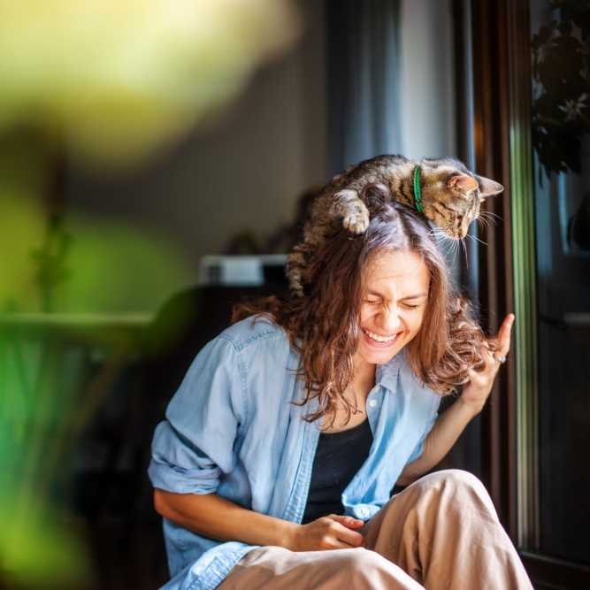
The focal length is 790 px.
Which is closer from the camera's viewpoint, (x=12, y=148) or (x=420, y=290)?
(x=420, y=290)

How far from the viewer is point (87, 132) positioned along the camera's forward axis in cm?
459

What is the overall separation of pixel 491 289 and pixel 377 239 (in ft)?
1.61

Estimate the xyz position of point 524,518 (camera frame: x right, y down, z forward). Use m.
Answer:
(0.46, 0.45, 1.59)

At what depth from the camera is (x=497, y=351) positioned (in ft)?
4.37

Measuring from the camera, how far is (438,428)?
1360 millimetres

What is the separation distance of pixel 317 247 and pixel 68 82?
3.53m

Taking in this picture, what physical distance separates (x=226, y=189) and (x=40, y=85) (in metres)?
1.20

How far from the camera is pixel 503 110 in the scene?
1.56 meters

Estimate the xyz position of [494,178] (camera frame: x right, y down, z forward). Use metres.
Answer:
(0.39, -0.23, 1.56)

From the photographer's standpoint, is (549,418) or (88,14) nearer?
(549,418)

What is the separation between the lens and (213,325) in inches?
78.3

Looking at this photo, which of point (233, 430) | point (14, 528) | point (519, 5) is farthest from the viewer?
point (14, 528)

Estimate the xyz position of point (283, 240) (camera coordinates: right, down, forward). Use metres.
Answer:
(-0.06, -0.28, 4.07)

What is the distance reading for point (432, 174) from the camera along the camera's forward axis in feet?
4.50

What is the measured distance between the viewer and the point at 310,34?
3.94 m

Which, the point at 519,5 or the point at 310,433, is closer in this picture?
the point at 310,433

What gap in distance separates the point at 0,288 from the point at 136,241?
83 cm

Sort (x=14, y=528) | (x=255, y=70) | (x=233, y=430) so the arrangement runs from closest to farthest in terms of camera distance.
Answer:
(x=233, y=430) → (x=14, y=528) → (x=255, y=70)

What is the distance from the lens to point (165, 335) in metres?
2.26

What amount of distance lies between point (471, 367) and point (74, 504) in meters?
2.12

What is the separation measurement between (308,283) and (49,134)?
11.8ft

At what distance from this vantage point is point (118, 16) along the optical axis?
14.2ft
